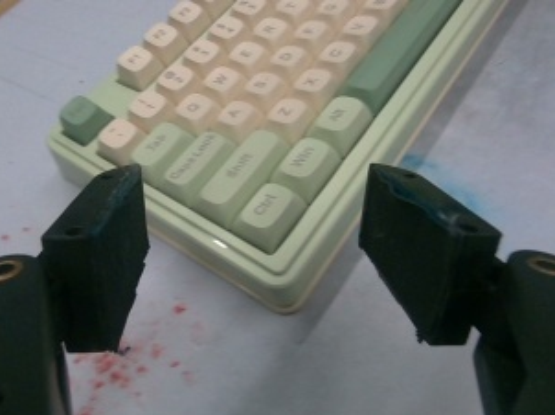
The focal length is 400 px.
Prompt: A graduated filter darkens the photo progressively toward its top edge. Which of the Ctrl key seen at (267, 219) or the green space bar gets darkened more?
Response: the green space bar

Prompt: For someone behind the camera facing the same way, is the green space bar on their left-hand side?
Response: no

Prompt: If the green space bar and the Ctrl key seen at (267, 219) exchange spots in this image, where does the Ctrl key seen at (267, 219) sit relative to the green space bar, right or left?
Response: right

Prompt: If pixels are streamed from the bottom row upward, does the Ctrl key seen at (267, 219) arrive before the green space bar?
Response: yes

